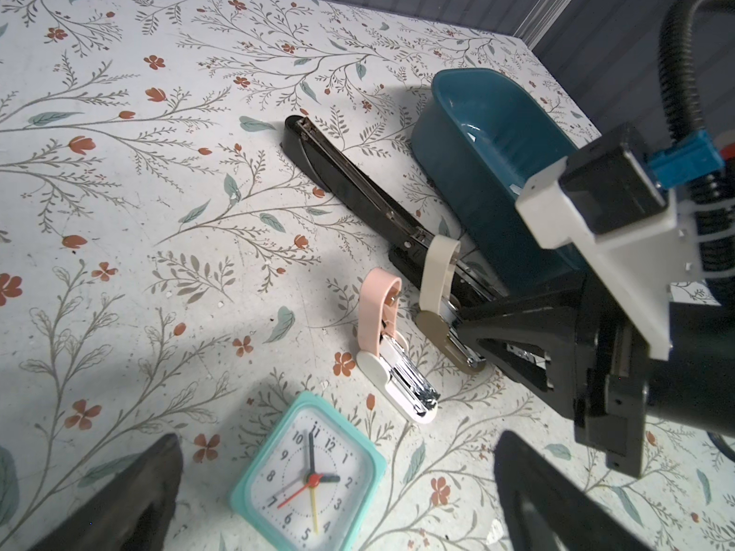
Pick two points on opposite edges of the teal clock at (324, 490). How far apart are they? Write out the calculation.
True span ≈ 6.0 cm
Edges: (261, 447), (363, 517)
Span in the image = √((363 − 261)² + (517 − 447)²) = 124 px
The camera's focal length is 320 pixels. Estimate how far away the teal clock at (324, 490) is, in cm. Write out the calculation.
Distance = focal length × true span / span in the image = 320 × 6.0 / 124 = 15.5 cm
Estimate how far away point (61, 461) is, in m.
0.15
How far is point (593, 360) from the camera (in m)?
0.16
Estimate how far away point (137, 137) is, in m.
0.24
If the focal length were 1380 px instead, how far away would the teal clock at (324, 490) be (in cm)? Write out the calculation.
Distance = focal length × true span / span in the image = 1380 × 6.0 / 124 = 66.8 cm
